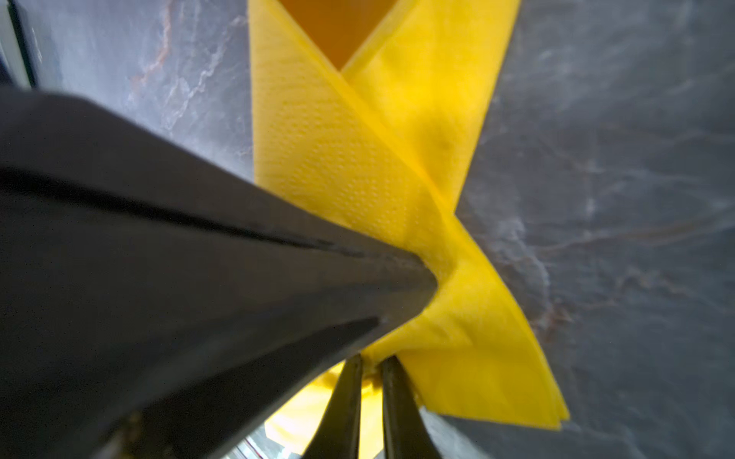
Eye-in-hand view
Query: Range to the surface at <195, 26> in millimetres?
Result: Roughly 114mm.
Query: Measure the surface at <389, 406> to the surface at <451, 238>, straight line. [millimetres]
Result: Roughly 45mm.
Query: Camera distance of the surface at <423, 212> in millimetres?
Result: Roughly 68mm.
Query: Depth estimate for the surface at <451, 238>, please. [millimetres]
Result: Roughly 67mm.
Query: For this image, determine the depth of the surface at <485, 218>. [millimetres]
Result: Roughly 65mm.
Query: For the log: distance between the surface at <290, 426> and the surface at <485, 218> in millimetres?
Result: Roughly 114mm.
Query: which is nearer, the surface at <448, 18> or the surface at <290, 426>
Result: The surface at <448, 18>.
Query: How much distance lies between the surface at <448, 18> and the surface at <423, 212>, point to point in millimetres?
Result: Roughly 41mm.
